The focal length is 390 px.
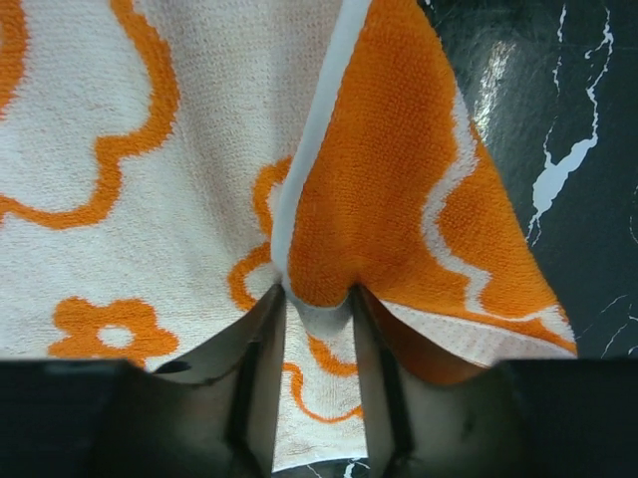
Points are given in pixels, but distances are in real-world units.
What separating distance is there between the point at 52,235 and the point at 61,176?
24 millimetres

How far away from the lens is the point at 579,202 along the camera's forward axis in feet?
0.447

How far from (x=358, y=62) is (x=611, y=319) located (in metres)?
0.163

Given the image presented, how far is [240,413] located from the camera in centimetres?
6.4

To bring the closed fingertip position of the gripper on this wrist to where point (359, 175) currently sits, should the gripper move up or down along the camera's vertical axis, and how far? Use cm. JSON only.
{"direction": "up", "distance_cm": 4.0}

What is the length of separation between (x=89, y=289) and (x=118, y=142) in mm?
64

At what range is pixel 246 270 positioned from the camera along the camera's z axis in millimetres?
141

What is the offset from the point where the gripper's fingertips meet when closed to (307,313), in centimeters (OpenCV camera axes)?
(-0.4, 0.7, -0.1)

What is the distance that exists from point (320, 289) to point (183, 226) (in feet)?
0.170

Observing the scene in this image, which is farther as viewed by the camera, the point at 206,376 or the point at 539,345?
the point at 539,345

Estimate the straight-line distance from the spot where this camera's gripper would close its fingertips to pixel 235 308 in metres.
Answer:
0.033

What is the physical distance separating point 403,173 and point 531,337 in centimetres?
9.8

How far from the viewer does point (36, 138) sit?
11.1cm

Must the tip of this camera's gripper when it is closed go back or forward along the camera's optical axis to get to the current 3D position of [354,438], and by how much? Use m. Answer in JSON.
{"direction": "forward", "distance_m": 0.061}

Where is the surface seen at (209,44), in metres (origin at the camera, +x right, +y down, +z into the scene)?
(-0.029, -0.051, 0.098)

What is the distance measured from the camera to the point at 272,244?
0.438 ft

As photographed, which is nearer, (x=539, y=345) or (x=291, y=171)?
(x=291, y=171)

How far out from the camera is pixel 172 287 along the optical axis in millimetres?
146

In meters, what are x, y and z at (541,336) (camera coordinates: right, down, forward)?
(0.092, 0.039, 0.163)

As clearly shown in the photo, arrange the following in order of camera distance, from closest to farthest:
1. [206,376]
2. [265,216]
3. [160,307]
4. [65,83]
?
[206,376], [65,83], [265,216], [160,307]

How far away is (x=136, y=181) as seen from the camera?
12.0cm

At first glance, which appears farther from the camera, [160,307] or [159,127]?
[160,307]

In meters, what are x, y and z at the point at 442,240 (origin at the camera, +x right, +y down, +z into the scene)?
(0.041, -0.001, 0.133)

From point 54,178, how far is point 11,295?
0.195 ft

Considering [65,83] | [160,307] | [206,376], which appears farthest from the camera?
[160,307]

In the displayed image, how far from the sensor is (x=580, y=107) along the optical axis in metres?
0.116

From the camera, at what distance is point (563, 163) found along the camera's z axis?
127 mm
